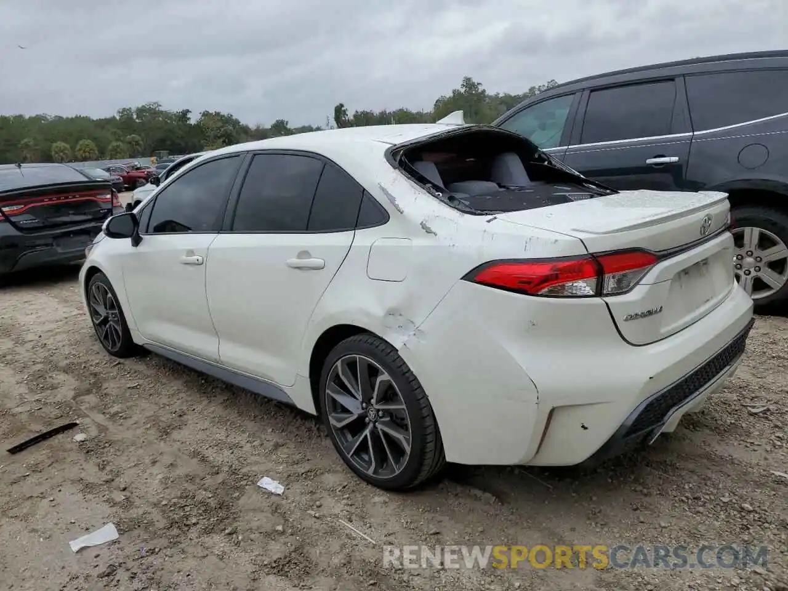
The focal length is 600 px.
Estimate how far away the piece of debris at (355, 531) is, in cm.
246.3
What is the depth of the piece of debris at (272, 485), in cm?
282.7
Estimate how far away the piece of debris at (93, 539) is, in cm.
251.0
